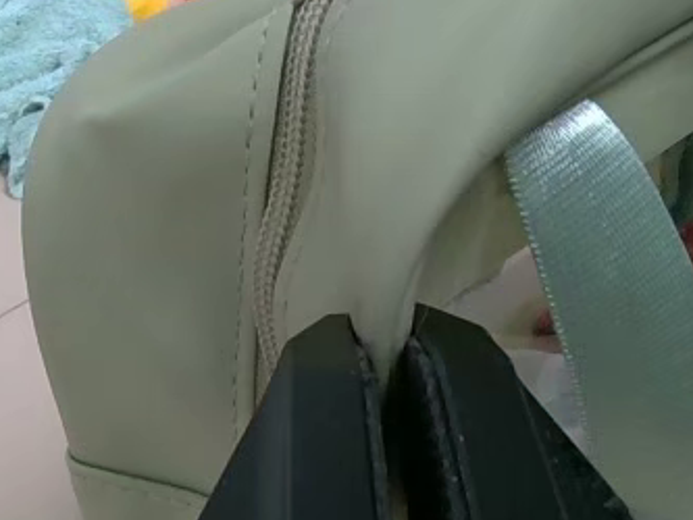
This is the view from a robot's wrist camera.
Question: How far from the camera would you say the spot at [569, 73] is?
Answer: 10.8 centimeters

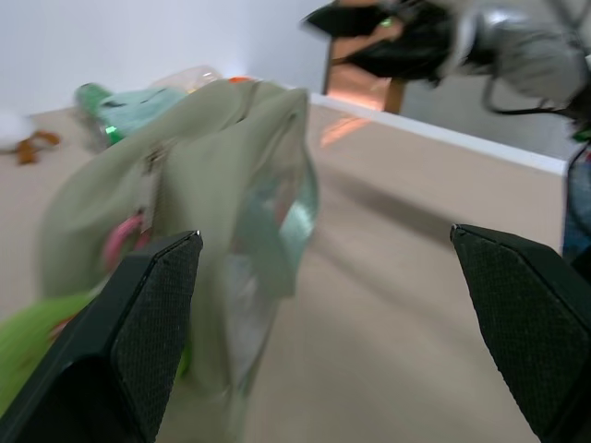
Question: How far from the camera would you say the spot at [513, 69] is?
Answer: 30.9 centimeters

